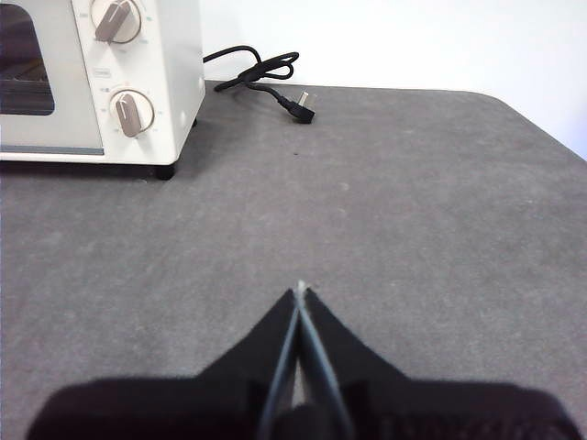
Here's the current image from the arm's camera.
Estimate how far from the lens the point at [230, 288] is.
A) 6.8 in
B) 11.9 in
B
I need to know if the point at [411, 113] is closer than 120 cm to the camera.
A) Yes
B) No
A
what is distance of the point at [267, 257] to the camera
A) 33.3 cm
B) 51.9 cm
A
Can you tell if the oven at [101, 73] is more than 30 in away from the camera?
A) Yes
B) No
B
